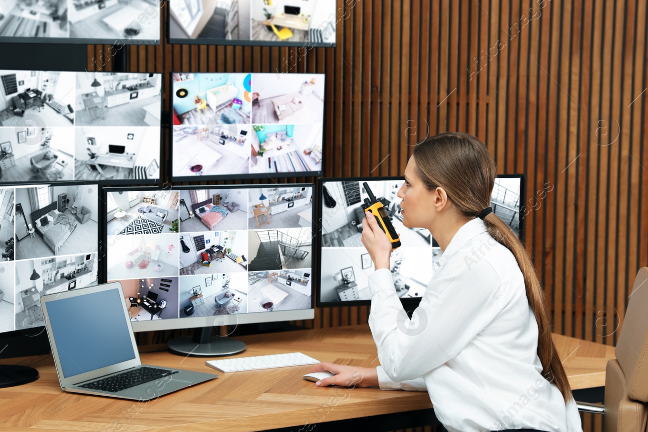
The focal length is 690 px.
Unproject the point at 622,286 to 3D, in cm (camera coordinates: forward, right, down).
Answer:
(331, 144, 34)

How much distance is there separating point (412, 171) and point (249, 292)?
82 centimetres

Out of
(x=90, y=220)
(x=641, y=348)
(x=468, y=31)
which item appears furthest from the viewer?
(x=468, y=31)

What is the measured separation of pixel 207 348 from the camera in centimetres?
242

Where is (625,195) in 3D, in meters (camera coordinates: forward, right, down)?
(3.30, 1.45, -0.10)

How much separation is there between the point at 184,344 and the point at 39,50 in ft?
4.25

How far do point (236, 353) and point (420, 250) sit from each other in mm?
786

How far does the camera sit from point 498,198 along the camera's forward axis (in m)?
2.67

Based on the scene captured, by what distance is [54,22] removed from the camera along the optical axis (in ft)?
7.87

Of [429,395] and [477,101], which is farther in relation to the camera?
[477,101]

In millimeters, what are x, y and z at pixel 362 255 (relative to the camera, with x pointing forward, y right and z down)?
(2588, 147, 150)

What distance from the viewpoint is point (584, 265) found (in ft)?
11.0

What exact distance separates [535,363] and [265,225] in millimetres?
1052

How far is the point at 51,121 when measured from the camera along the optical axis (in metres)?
2.43

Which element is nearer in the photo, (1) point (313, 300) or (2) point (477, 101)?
(1) point (313, 300)

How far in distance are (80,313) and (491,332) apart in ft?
3.94

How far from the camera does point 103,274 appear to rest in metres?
2.24

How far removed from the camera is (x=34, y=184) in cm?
211

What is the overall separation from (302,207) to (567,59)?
5.45 feet

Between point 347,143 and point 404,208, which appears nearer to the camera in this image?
point 404,208

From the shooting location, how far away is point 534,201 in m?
3.40

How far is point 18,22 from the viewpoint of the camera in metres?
2.35

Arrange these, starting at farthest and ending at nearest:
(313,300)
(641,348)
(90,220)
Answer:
(313,300) → (90,220) → (641,348)
